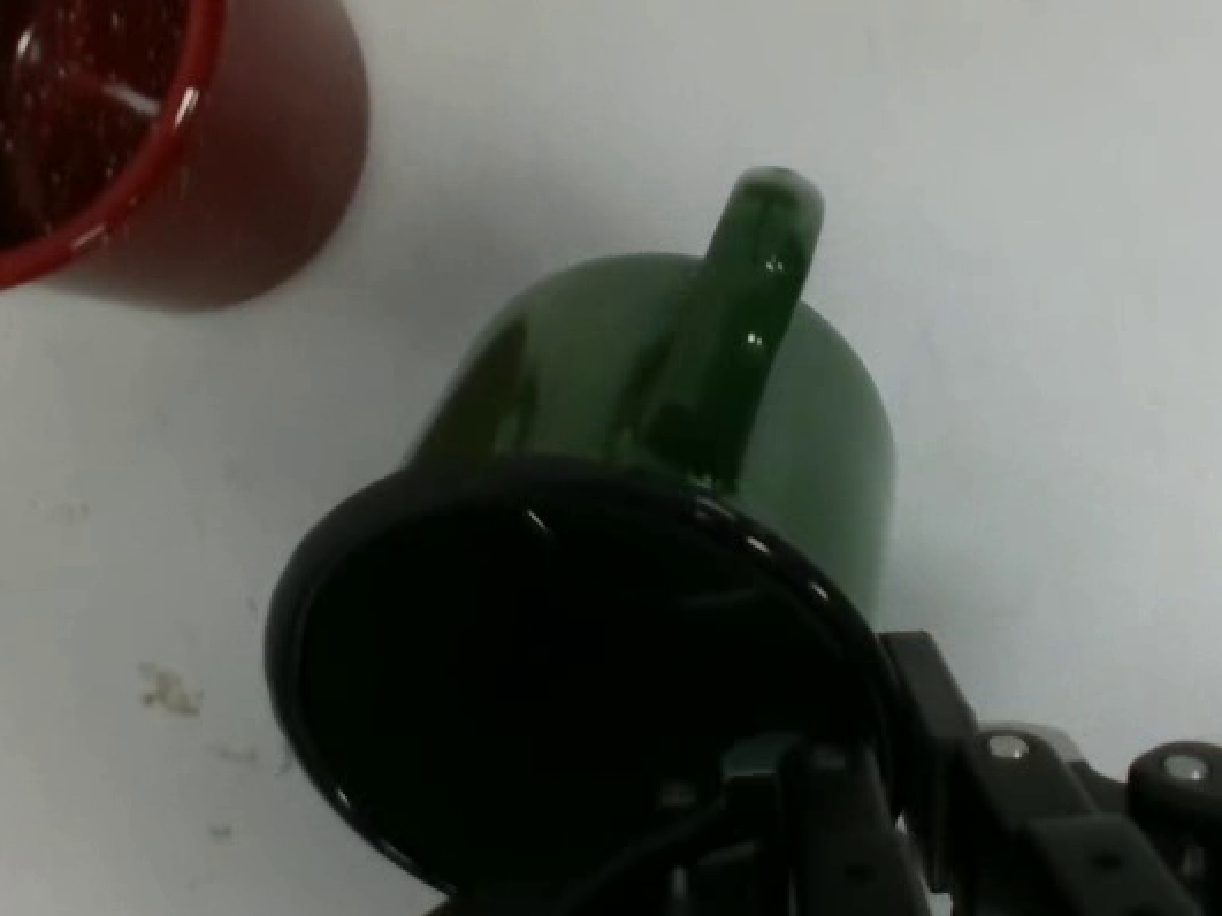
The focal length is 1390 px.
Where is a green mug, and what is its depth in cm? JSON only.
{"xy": [608, 576], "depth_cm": 24.4}
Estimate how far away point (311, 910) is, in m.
0.311
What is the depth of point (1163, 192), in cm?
28.0
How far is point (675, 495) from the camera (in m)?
0.158
